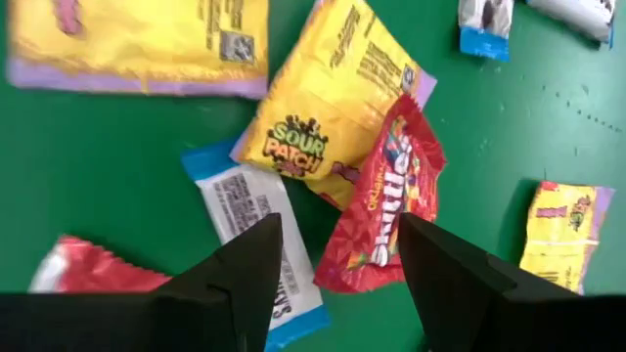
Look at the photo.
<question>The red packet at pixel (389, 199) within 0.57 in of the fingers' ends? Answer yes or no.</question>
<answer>no</answer>
